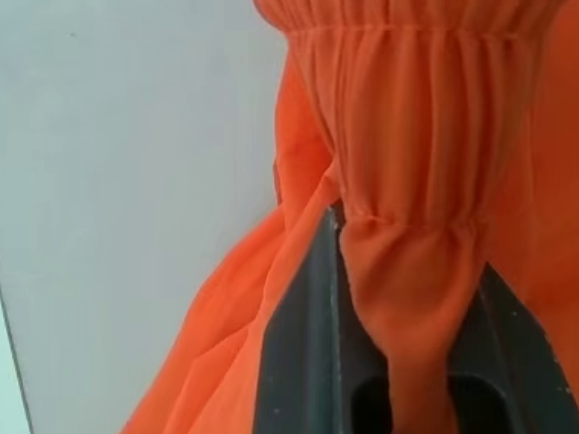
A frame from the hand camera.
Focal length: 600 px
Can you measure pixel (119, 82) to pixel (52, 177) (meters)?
roughly 0.063 meters
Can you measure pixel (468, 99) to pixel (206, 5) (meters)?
roughly 0.286 meters
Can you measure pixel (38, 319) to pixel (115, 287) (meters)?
roughly 0.048 meters
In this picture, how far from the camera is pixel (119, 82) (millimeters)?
roughly 329 millimeters
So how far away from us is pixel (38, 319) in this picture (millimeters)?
roughly 318 millimeters
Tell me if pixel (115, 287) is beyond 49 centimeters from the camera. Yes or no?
no
